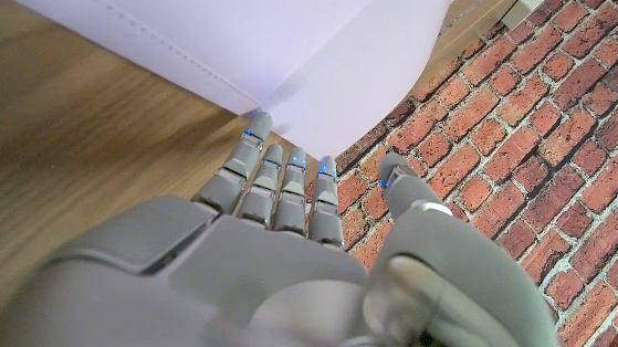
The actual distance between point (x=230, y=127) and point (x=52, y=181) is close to 0.101 metres.
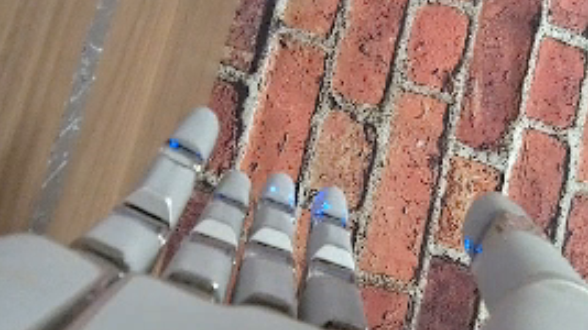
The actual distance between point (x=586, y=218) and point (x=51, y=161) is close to 0.511 metres.
